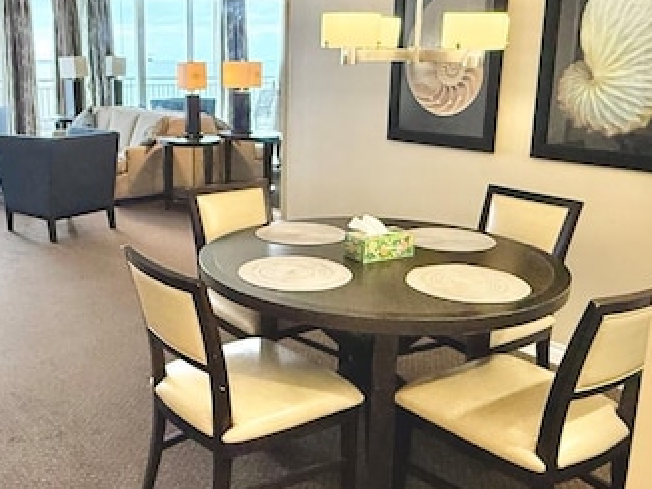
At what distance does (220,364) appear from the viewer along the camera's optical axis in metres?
1.91

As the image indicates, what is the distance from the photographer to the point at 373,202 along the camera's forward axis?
4.21m

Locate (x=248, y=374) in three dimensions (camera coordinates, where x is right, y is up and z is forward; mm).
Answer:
(-245, -402, 2197)

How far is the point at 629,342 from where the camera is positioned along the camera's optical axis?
1918 mm

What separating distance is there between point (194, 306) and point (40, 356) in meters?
1.78

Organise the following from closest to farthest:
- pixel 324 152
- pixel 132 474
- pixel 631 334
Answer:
pixel 631 334 < pixel 132 474 < pixel 324 152

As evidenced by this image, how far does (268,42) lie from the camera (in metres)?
6.07

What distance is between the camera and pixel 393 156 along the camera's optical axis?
4065mm

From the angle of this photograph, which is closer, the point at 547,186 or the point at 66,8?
the point at 547,186

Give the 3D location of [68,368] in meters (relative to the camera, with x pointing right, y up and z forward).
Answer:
(-1.19, -0.58, 3.17)

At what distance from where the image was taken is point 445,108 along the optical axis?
3.74 metres

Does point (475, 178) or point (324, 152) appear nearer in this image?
point (475, 178)

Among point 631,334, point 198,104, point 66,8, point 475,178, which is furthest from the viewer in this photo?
point 66,8

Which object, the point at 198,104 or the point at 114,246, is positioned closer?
the point at 114,246

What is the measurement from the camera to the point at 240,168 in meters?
6.76

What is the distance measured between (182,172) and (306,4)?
2.63 meters

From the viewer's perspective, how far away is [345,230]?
2.98 meters

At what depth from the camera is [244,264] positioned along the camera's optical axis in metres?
2.41

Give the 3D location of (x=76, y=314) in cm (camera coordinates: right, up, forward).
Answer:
(-140, -39, 383)

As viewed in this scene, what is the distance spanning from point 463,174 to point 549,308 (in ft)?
5.40

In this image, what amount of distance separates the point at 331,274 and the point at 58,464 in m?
1.18

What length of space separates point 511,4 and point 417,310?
194 centimetres

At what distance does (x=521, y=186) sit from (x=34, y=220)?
415 centimetres
